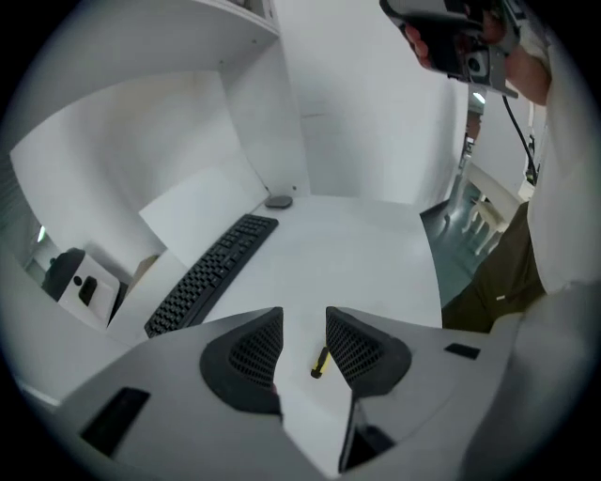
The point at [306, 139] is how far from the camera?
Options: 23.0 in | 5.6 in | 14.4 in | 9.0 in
23.0 in

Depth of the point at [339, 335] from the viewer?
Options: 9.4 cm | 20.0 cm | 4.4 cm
9.4 cm

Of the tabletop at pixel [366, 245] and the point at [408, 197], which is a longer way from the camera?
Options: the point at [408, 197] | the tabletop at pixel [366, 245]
the point at [408, 197]

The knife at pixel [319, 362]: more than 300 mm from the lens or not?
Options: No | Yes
No

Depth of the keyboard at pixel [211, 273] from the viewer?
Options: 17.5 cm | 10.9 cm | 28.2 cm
28.2 cm

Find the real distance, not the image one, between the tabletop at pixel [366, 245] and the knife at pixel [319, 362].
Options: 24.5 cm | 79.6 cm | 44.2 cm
24.5 cm

